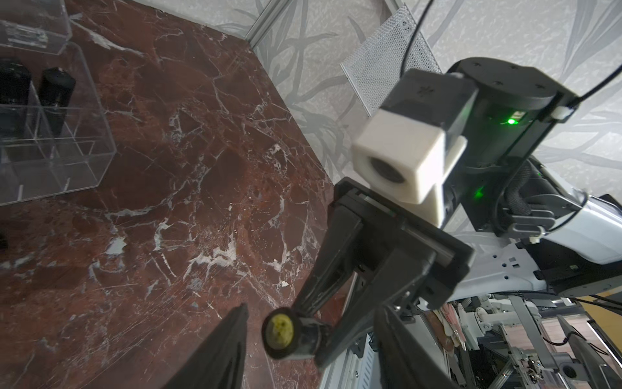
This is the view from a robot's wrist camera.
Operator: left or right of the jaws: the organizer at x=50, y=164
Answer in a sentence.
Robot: For the organizer at x=50, y=164, it's left.
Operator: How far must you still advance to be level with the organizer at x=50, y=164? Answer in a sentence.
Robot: The organizer at x=50, y=164 is 151 mm ahead.
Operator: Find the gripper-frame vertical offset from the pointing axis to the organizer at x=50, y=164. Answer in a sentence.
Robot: I'd say 12 mm up.
